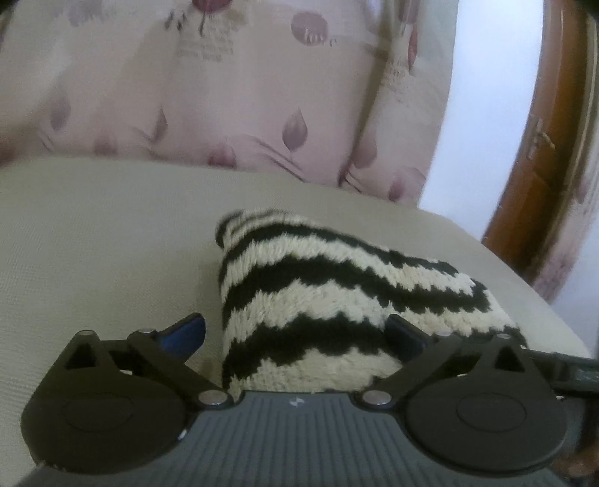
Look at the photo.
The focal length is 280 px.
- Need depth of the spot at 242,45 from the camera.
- 40.2 centimeters.
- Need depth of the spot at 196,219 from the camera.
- 34.9 centimeters.
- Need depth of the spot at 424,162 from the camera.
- 66.9 centimeters.
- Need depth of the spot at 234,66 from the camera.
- 42.8 centimeters.
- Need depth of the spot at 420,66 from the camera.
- 49.9 centimeters.
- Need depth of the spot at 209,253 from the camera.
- 29.7 centimeters.
